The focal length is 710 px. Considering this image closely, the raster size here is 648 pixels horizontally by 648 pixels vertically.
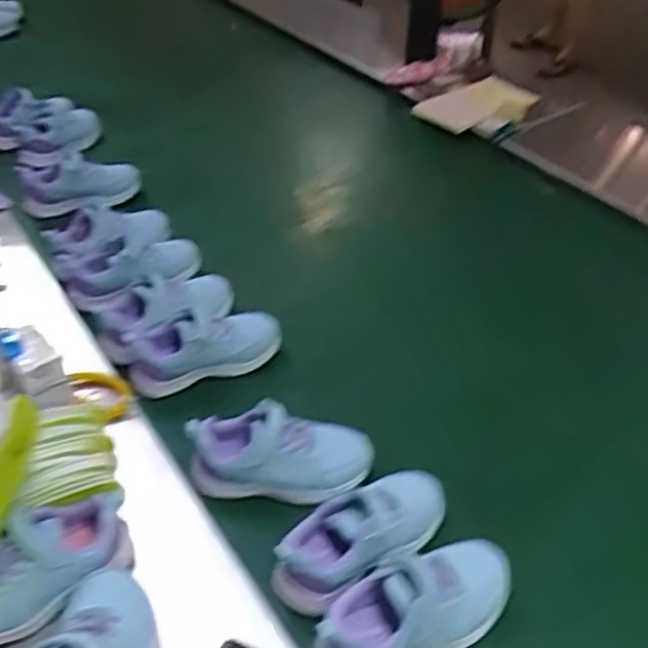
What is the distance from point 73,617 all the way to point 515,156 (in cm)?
117.7

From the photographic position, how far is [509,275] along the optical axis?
1.52 metres

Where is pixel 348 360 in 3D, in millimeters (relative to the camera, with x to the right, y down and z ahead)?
(52, 79, 1528)

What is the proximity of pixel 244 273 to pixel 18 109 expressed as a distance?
47.6cm

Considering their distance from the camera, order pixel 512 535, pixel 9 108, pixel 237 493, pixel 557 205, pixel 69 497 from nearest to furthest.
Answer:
pixel 69 497, pixel 237 493, pixel 512 535, pixel 9 108, pixel 557 205

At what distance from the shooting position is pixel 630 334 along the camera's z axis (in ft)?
4.38

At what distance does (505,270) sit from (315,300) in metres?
0.41

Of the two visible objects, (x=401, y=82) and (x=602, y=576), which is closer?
(x=602, y=576)

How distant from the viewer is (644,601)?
73.3 centimetres

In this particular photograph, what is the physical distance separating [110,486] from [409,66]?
1169 mm

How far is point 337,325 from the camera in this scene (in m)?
1.57

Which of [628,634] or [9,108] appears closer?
[628,634]

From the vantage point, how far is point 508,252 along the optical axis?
1.51 metres

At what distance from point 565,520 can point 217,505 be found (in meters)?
0.37

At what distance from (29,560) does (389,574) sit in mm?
284

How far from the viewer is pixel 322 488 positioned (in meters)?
0.68

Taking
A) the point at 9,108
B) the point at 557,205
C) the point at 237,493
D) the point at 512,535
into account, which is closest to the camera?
the point at 237,493

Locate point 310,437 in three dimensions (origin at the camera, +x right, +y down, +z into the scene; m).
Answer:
(-0.013, 0.109, 0.677)

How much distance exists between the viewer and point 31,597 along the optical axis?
0.54 m

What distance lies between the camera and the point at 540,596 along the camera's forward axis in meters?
0.73

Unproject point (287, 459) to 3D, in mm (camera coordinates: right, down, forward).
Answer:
(-35, 129, 666)

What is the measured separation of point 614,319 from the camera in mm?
1378

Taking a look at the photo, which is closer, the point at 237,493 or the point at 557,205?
the point at 237,493
